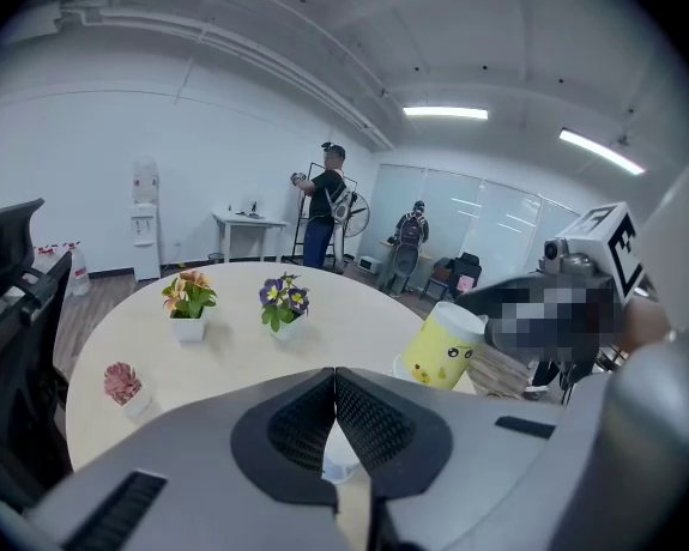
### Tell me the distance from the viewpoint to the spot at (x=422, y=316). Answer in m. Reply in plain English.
Roughly 2.43 meters from the viewpoint.

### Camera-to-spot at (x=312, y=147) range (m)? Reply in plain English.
Roughly 2.66 meters from the viewpoint.

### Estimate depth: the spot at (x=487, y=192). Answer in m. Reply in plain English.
Looks like 2.58 meters.

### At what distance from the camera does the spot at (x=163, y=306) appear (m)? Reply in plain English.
The camera is 0.34 meters from the spot at (x=163, y=306).

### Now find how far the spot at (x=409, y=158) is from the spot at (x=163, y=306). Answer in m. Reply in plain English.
The distance is about 4.29 meters.

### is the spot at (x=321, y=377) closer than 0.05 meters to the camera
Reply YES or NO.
NO.

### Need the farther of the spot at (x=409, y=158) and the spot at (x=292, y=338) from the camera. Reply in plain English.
The spot at (x=409, y=158), it's more distant.

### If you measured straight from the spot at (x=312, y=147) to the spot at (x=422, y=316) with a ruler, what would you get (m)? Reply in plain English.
Approximately 3.18 meters.

